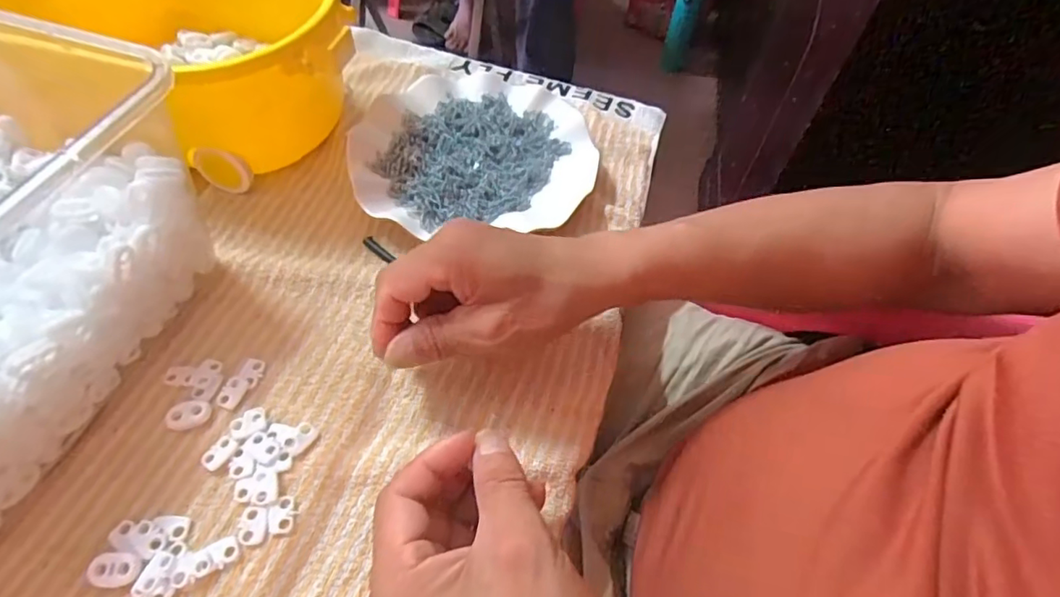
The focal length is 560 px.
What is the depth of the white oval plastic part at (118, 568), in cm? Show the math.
Endpoints: (86, 570), (141, 570)
Real size ≈ 2.6 cm
Apparent size = 141 − 86 = 55 px
Depth = focal length × real size ÷ apparent size = 560 × 2.6 ÷ 55 = 26.5 cm
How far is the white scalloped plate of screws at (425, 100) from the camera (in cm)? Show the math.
Endpoints: (346, 168), (598, 149)
Real size ≈ 19.6 cm
Apparent size = √((598 − 346)² + (168 − 149)²) = 253 px
Depth = focal length × real size ÷ apparent size = 560 × 19.6 ÷ 253 = 43.4 cm
